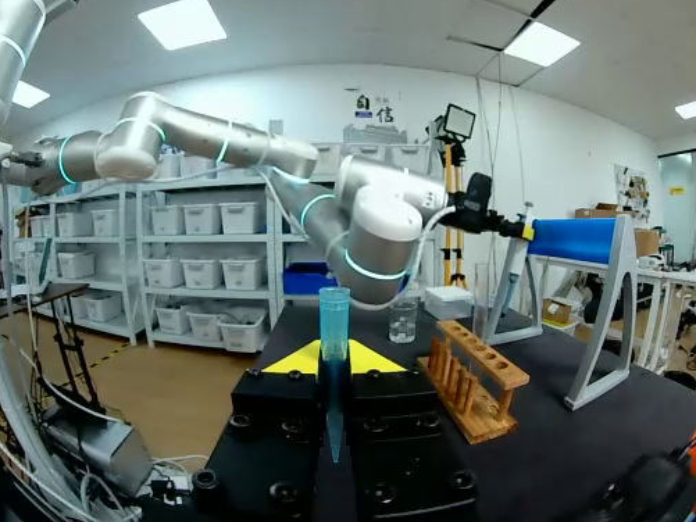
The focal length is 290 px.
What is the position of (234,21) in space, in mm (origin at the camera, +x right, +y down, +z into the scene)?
(-880, -1851, 1583)

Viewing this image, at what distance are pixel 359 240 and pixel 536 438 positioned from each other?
371 mm

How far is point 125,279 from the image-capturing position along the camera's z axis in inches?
76.99

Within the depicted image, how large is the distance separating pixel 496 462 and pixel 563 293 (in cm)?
344.9

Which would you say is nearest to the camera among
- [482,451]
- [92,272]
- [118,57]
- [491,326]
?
[482,451]

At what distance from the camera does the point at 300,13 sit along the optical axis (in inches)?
62.93

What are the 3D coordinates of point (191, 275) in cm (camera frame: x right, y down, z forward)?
(-120.4, 13.1, 203.0)

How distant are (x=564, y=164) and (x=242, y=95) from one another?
12.144ft

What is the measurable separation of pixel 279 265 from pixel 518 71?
10.025ft

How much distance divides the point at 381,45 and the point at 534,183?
2147 millimetres

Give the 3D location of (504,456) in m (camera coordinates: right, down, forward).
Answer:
(0.181, 0.229, 0.246)

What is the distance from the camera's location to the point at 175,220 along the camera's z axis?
201.4cm

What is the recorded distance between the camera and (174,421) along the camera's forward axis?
3.976ft

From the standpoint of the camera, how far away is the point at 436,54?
2.166 metres

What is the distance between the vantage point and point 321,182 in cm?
201.8

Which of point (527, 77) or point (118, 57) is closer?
point (118, 57)

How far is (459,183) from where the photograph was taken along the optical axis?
7.268ft

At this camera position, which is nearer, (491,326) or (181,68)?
(491,326)

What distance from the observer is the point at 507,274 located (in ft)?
1.760

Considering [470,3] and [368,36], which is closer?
[470,3]

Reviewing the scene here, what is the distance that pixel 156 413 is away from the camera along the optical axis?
4.058 ft

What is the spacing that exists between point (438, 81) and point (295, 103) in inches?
58.00

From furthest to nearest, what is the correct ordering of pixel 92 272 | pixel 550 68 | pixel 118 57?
pixel 92 272 > pixel 550 68 > pixel 118 57
